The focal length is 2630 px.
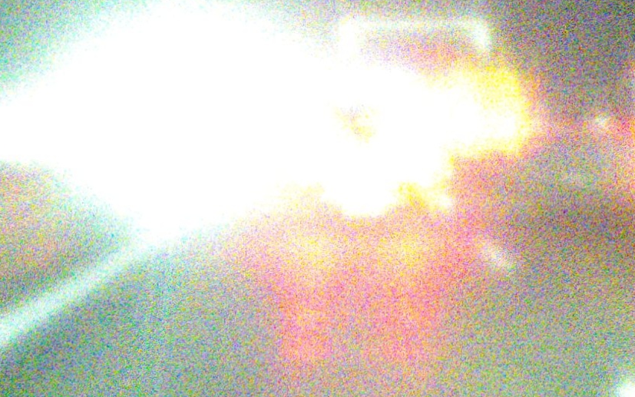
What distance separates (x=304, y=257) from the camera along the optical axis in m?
31.7

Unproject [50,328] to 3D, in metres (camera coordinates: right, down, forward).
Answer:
(-1.96, 0.95, 19.42)

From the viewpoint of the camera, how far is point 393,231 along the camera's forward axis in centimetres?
3158

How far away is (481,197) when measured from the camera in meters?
31.7

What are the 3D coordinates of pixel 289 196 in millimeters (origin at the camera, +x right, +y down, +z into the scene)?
(-341, -25, 31666)

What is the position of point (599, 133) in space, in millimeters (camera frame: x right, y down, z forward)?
(6206, -1425, 57799)

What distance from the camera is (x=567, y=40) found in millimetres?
57804

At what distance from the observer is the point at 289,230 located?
31.7 m

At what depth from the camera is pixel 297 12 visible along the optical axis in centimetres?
5797

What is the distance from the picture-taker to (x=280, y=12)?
2281 inches

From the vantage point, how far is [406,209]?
31.6m

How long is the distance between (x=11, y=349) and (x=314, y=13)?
40743mm

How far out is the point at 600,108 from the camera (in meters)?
58.1
